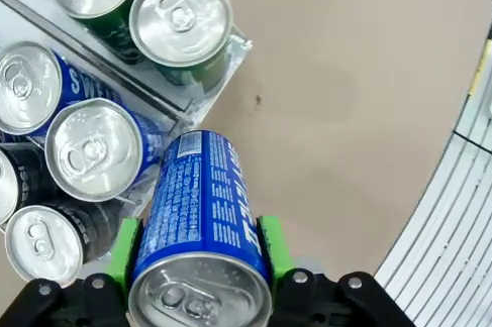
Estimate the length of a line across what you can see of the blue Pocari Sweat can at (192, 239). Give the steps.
Actual size ≈ 4.2 cm
Edge pixels: (140, 239), (259, 239)
Apparent size = 259 - 140 = 119 px
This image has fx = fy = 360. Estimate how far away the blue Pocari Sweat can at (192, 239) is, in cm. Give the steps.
Distance from the camera = focal length × actual size / apparent size = 360 × 4.2 / 119 = 12.7 cm
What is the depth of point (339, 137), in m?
0.314
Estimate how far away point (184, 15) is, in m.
0.181
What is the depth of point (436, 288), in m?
0.427
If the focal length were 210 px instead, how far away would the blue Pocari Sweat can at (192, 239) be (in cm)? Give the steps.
Distance from the camera = focal length × actual size / apparent size = 210 × 4.2 / 119 = 7.4 cm
